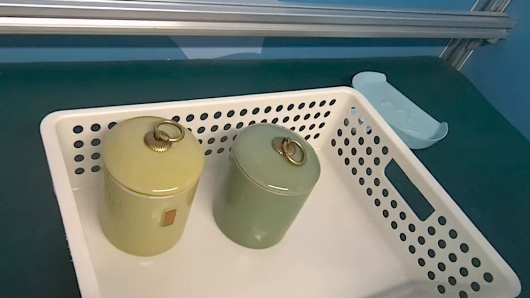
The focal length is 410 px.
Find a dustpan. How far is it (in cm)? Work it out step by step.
Location: (409, 120)
Edge pixels: (353, 77), (436, 142)
Apparent span = sqrt((436 - 353)**2 + (142 - 77)**2) = 105 px
Physical span ~ 14.5 cm
Depth = focal length * physical span / apparent span = 410 * 14.5 / 105 = 56.6 cm
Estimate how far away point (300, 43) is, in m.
0.603
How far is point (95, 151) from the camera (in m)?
0.367
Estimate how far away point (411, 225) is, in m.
0.434
